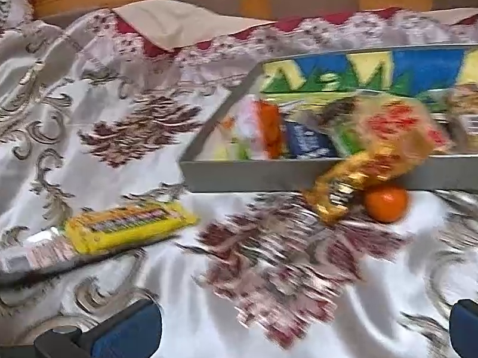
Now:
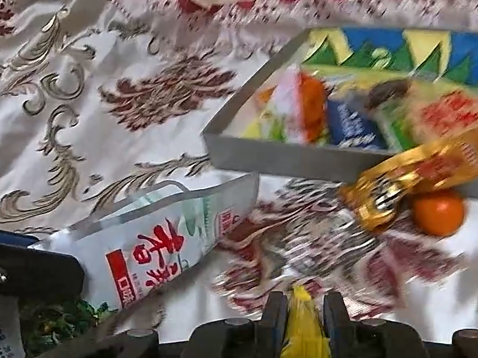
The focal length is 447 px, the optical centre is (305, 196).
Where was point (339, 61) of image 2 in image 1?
[293, 87]
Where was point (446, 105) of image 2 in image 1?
[387, 114]
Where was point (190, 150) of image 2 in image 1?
[167, 179]
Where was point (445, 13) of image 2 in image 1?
[385, 33]
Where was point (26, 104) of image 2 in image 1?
[16, 150]
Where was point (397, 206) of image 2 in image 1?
[349, 202]
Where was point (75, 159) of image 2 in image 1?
[65, 196]
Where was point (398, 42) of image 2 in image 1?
[344, 64]
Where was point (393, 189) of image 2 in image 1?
[344, 187]
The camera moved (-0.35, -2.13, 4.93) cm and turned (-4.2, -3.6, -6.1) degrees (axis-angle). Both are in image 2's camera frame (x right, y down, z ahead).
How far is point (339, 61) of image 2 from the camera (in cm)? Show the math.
Match in image 1: (293, 87)
Lens distortion: too large to triangulate
Estimated depth ≈ 49.9 cm
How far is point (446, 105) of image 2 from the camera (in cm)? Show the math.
Match in image 1: (387, 114)
Lens distortion: too large to triangulate
Estimated depth ≈ 35.2 cm
